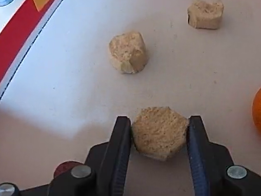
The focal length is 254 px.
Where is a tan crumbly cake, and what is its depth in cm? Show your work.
Location: (158, 132)
Opposite edges: (132, 130), (186, 136)
Apparent size = sqrt((186 - 132)^2 + (136 - 130)^2) = 54 px
Real size: about 2.5 cm
Distance = focal length * real size / apparent size = 254 * 2.5 / 54 = 11.8 cm
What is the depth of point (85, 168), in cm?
7.9
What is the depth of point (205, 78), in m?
0.151
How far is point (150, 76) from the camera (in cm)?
15.0
